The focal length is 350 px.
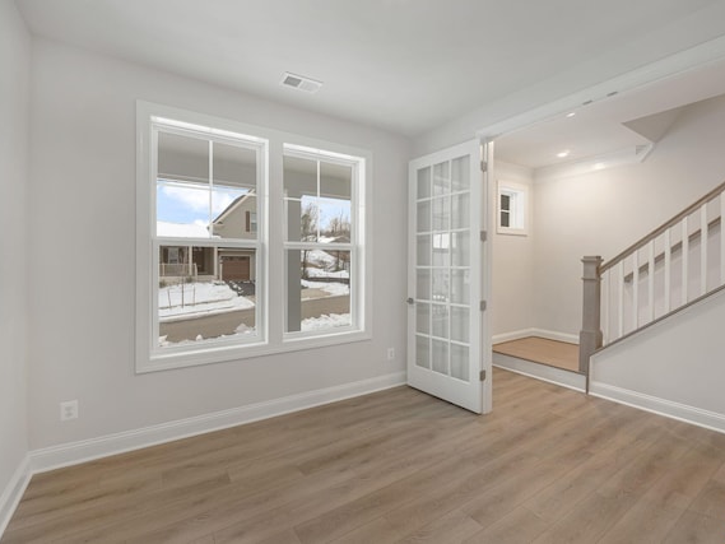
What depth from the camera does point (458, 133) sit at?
3.29 metres

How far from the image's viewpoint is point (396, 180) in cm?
373

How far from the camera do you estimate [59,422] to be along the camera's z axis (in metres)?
2.29

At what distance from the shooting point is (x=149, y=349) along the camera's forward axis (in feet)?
8.40

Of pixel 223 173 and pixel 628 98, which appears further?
pixel 223 173

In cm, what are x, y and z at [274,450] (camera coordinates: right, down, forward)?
(-62, 126, 247)

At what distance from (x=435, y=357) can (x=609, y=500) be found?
1.80m

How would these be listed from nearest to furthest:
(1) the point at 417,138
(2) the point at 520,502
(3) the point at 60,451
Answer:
(2) the point at 520,502
(3) the point at 60,451
(1) the point at 417,138

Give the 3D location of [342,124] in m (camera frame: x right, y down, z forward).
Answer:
(-0.19, -1.42, 3.36)

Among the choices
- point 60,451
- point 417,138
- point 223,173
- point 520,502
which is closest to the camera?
point 520,502

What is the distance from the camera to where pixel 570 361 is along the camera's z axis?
4.01 meters

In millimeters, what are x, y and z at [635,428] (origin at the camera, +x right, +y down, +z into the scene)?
(2170, 1245, 2716)

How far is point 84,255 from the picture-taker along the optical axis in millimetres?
2341

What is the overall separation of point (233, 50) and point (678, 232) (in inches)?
186

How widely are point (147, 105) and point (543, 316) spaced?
215 inches

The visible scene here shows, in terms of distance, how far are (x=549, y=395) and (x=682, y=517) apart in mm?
1679

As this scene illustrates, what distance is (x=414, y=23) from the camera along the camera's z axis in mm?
2034

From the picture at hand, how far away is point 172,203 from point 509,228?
4.35 m

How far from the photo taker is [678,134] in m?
3.97

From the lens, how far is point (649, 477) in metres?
2.08

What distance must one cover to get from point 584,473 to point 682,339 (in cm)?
168

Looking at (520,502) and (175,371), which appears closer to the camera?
(520,502)

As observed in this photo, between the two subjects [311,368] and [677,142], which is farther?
[677,142]
